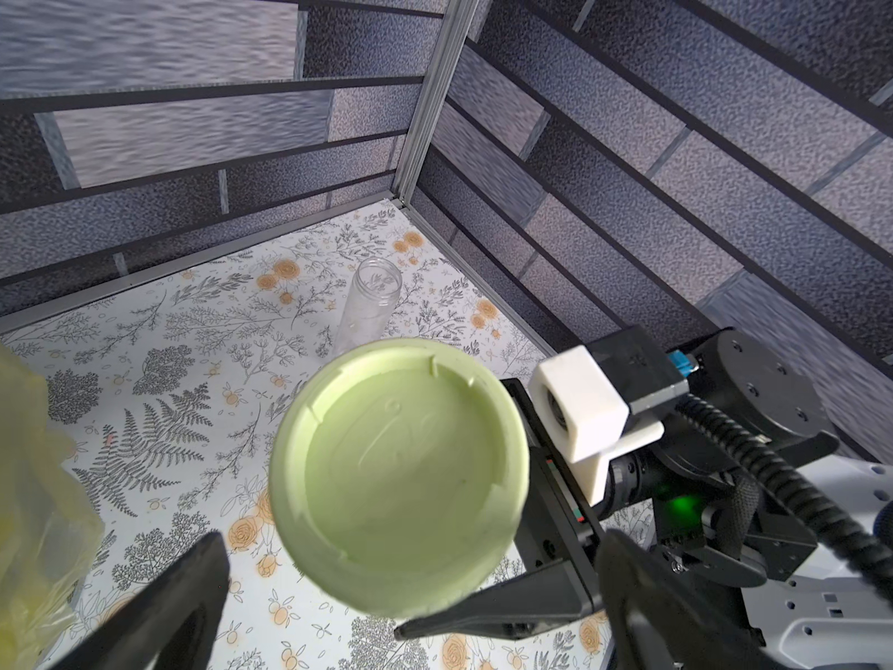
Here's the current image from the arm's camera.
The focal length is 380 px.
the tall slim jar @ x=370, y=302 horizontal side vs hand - Left.
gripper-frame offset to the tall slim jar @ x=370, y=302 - 4.0 cm to the left, 7.0 cm down, 32.0 cm forward.
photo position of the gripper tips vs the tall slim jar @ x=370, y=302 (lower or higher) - Lower.
